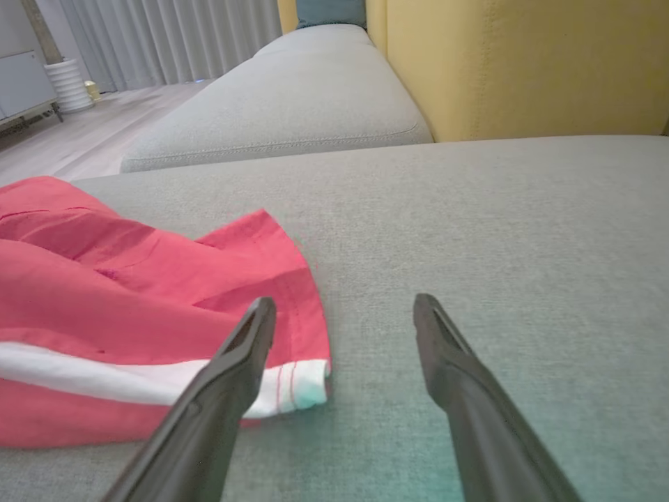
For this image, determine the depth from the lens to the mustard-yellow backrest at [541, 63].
Around 43.8 centimetres.
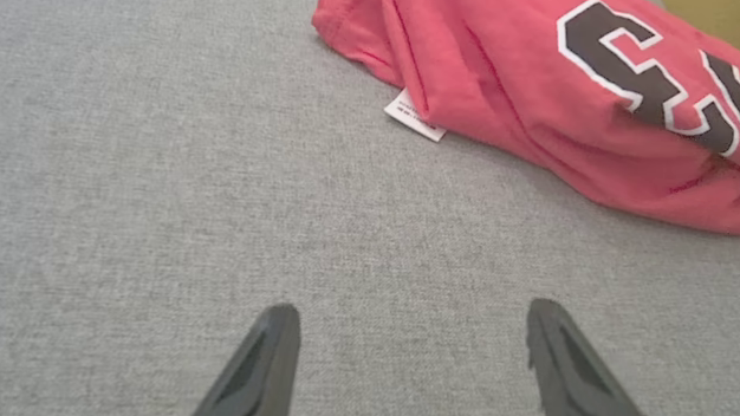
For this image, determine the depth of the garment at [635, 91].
Around 19.7 centimetres.
